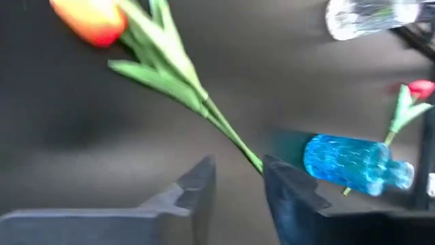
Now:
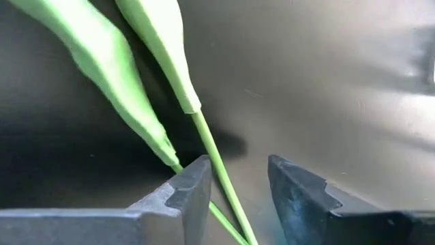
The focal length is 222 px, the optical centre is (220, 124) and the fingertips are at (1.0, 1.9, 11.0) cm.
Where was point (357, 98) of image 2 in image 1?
[303, 56]
